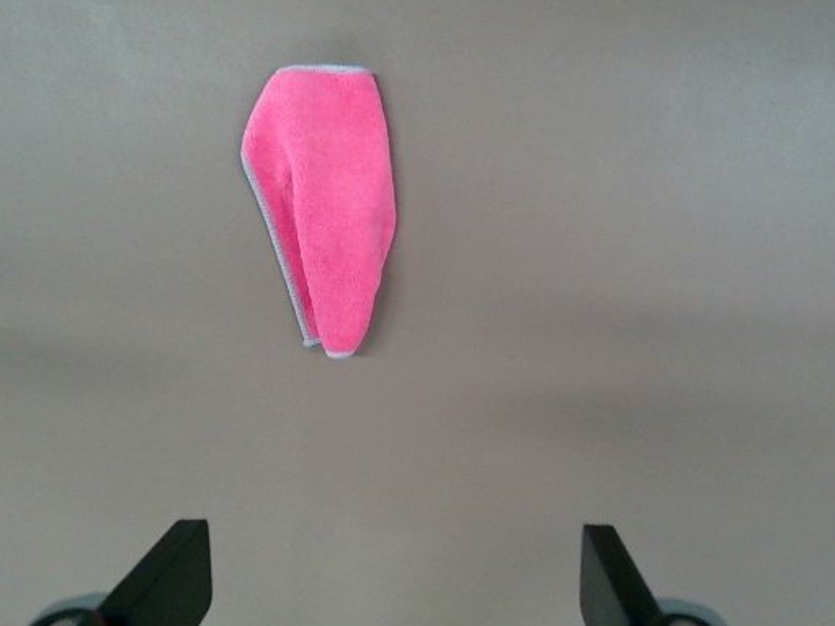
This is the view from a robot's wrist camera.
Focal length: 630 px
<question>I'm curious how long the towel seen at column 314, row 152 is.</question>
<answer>approx. 24.5 centimetres</answer>
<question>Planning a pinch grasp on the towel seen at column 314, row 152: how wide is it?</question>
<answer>approx. 11.4 centimetres</answer>
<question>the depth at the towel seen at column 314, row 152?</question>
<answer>approx. 52.2 centimetres</answer>
